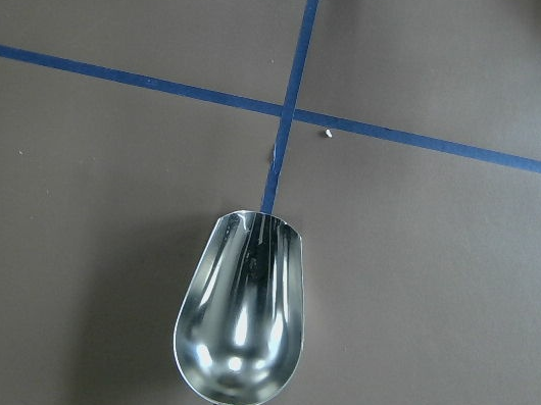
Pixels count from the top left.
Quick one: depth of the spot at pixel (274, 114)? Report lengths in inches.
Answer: I'd say 16.1 inches.
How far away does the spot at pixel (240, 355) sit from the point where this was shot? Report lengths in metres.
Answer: Somewhere near 0.370 metres.
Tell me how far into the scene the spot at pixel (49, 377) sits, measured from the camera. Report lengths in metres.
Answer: The camera is 0.391 metres from the spot at pixel (49, 377).
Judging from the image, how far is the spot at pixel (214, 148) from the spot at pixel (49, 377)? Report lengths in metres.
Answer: About 0.235 metres, straight-line.
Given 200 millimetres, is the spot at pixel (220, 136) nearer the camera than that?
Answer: nope
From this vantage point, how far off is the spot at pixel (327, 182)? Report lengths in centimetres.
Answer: It's 40.7 centimetres away.
